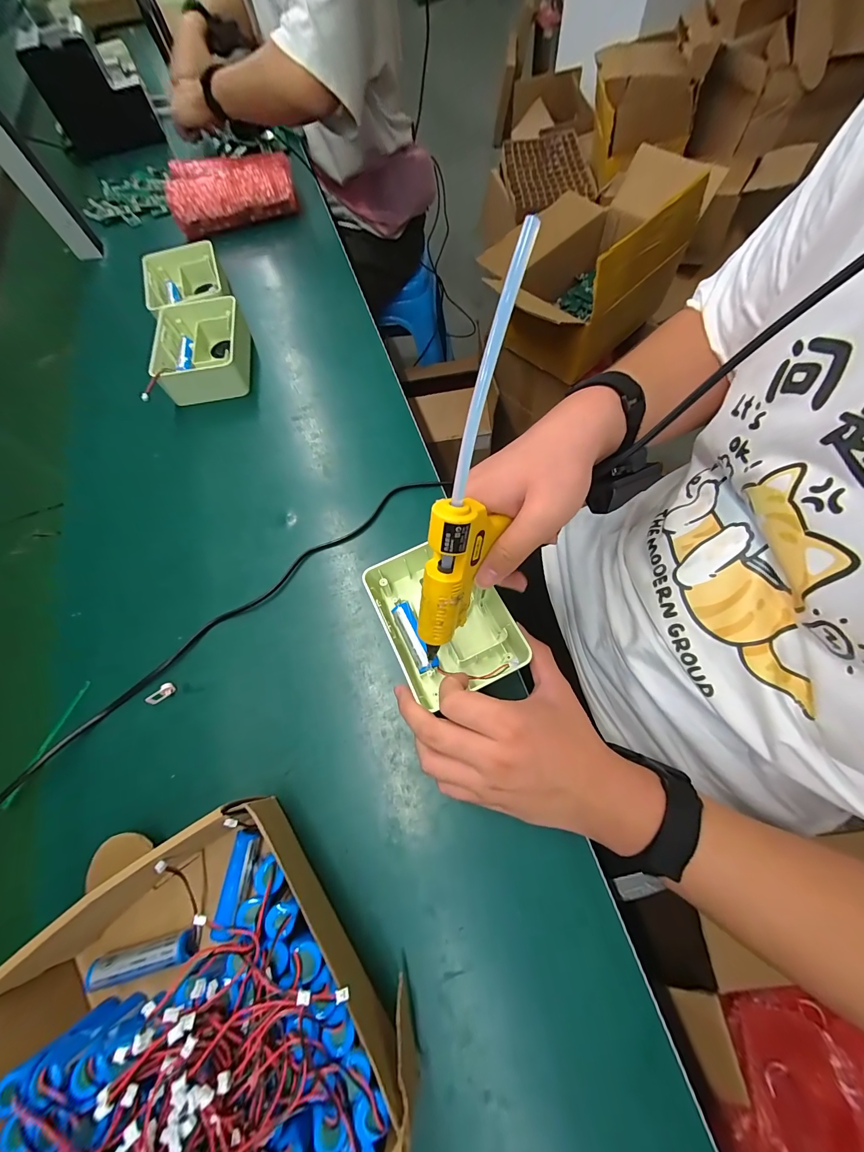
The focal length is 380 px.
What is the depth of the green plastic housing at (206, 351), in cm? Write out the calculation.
Endpoints: (199, 297), (199, 404)
Physical span ≈ 14.7 cm
Span in the image = 404 - 297 = 107 px
Distance = focal length × physical span / span in the image = 380 × 14.7 / 107 = 52.2 cm
